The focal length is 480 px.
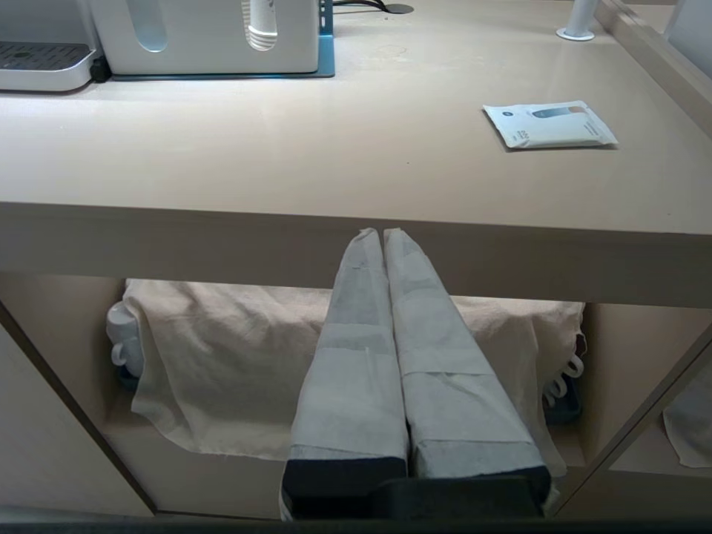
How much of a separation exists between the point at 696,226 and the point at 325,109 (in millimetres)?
397

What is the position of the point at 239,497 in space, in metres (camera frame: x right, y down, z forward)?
(-0.237, 0.464, 0.958)

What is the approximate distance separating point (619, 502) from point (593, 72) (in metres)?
0.733

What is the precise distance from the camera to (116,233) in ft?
1.503

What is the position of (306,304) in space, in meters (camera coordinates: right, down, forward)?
(-0.080, 0.060, 0.771)

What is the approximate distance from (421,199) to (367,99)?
212 mm

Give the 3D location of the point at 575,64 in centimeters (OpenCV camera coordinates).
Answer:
(30.7, -28.5, 69.1)

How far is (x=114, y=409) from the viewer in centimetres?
81.4

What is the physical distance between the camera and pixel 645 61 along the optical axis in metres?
0.688

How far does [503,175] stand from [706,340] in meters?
0.305

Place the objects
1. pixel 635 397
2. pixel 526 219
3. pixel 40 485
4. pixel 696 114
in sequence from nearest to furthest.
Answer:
pixel 526 219 → pixel 696 114 → pixel 635 397 → pixel 40 485

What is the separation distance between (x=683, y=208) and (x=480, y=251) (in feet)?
0.624

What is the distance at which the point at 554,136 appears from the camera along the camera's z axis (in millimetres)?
532

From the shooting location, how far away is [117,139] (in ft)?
1.713

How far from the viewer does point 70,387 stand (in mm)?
704

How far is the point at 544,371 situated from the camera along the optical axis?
761 millimetres

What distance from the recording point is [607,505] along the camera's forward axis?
0.881 m

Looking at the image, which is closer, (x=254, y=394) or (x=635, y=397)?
(x=635, y=397)

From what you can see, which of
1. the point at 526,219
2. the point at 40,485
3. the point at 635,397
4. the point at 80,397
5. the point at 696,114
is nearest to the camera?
the point at 526,219

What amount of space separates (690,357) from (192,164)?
598 mm

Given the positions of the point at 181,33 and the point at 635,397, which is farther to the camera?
the point at 635,397

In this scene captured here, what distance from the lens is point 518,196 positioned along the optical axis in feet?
1.509

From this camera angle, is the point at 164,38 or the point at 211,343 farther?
the point at 211,343
